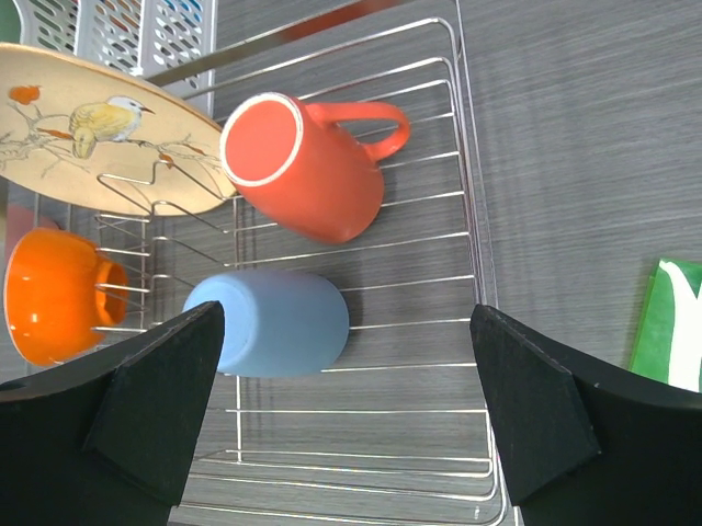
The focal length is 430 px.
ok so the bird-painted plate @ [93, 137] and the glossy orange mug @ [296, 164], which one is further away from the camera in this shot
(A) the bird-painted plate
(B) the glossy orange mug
(A) the bird-painted plate
